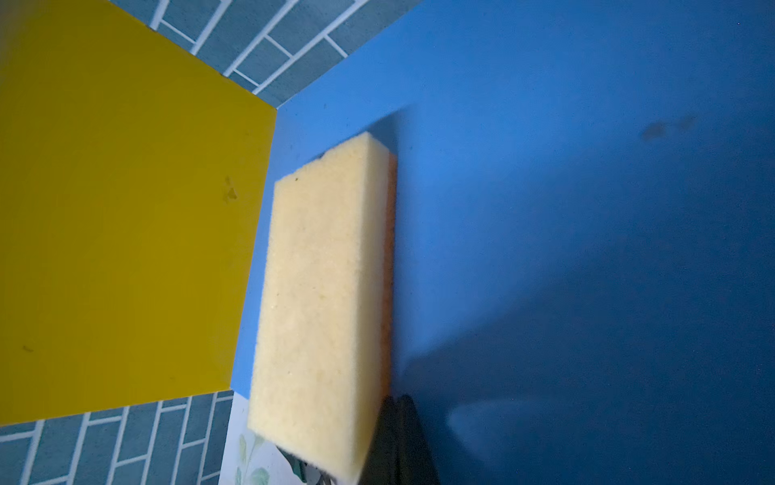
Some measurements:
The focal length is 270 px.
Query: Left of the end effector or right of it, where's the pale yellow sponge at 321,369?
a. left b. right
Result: a.
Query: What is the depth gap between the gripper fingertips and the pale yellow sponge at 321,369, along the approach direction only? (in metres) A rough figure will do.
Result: 0.01 m
